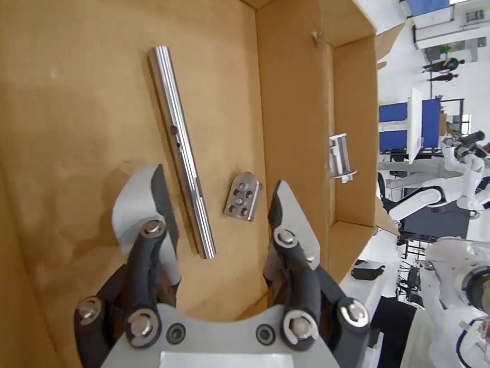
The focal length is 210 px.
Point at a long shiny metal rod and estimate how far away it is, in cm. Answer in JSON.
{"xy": [160, 57], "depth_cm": 13.2}
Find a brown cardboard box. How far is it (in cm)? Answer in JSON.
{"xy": [53, 117], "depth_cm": 10.3}
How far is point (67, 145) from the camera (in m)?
0.109
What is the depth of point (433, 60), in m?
4.448
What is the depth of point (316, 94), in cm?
18.1
